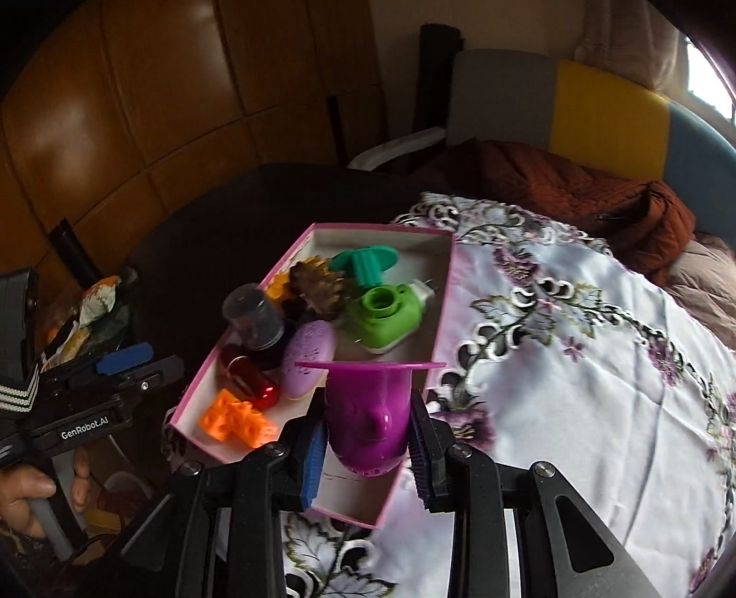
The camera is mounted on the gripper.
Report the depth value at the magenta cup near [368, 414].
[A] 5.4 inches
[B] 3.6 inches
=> B
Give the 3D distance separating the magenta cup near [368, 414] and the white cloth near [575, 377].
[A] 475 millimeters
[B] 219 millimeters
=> B
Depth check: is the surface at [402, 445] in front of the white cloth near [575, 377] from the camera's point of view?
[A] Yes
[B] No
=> A
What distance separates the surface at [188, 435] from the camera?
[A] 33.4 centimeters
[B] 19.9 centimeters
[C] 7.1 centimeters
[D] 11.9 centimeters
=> B
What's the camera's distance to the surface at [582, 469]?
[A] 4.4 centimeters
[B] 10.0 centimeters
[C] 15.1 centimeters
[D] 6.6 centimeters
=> C
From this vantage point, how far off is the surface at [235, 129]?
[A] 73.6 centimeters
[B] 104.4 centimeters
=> A
